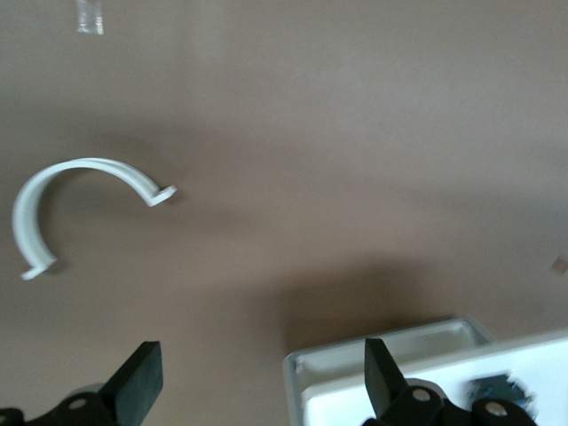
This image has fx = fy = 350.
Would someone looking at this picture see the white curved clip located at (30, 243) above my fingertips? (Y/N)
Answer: Y
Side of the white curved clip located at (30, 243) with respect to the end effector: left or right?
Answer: left
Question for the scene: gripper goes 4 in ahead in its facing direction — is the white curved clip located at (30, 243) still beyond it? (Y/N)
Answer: Y
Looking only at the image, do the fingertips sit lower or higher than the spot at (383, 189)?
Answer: lower
